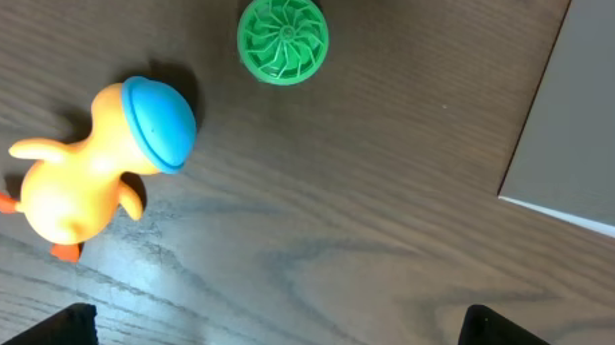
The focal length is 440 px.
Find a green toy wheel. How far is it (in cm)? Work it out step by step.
Location: (283, 32)
Endpoints: (237, 38), (327, 38)
Apparent size = 327 - 237 = 90 px
Real size ≈ 5.0 cm
Depth = focal length * real size / apparent size = 440 * 5.0 / 90 = 24.4 cm
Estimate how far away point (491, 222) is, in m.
0.30
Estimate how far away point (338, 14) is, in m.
0.27
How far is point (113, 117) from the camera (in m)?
0.22
